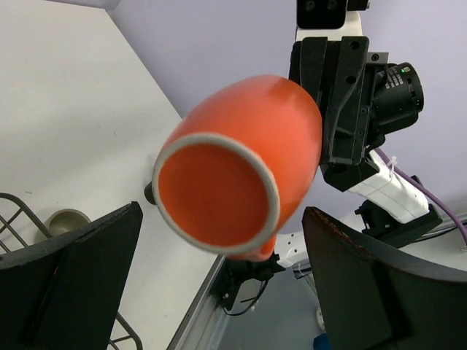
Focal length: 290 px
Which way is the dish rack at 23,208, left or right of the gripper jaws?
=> left
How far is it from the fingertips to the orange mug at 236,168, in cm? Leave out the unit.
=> 4.6
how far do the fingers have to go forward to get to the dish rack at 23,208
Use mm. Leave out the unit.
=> 87
